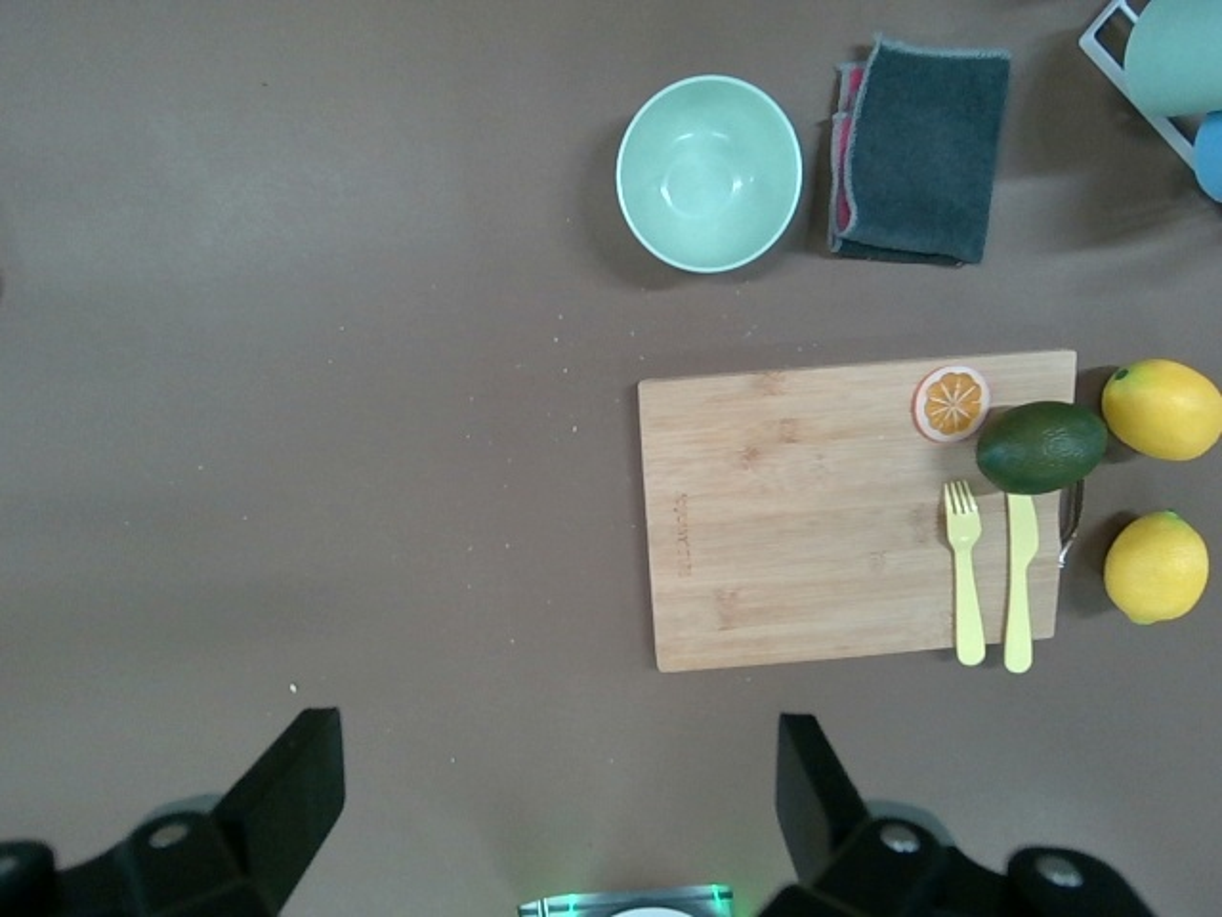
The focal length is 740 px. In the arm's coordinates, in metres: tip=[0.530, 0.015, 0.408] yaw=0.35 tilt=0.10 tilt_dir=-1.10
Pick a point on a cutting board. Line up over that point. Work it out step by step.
Cutting board: at (821, 509)
Going straight down, the gripper lands at: (588, 424)
Offset right in the picture: about 0.178 m
Offset up in the picture: about -0.067 m
Picture right, in the arm's axes = (cos(yaw), sin(yaw)) = (cos(0.35), sin(0.35)) = (0.939, 0.343)
Picture up, in the arm's axes = (-sin(yaw), cos(yaw)) = (-0.343, 0.939)
Move = offset right * picture right + offset up * picture up = 0.178 * (0.939, 0.343) + (-0.067) * (-0.343, 0.939) = (0.190, -0.002) m
New position = tip + move = (0.530, 0.015) + (0.190, -0.002) = (0.720, 0.013) m
Length of the move = sqrt(0.190^2 + (-0.002)^2) = 0.190 m
Lined up before moving (within 0.02 m)? 0.190 >= 0.02, so no
